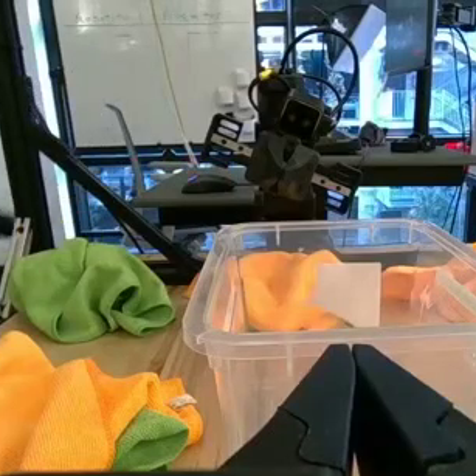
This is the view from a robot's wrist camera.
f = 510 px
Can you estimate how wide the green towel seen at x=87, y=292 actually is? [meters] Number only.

0.182

